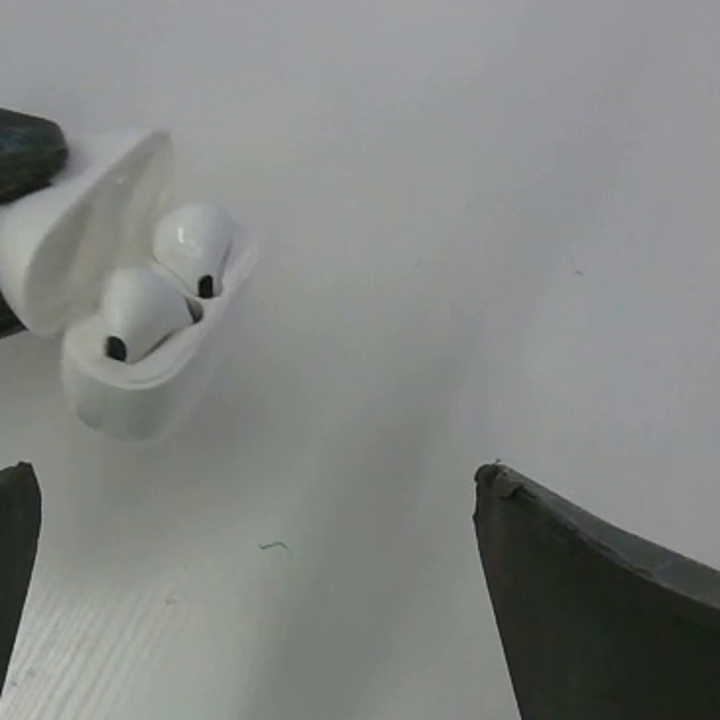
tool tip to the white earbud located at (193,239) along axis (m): 0.02
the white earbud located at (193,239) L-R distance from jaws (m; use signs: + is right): -0.01
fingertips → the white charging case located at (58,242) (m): 0.06
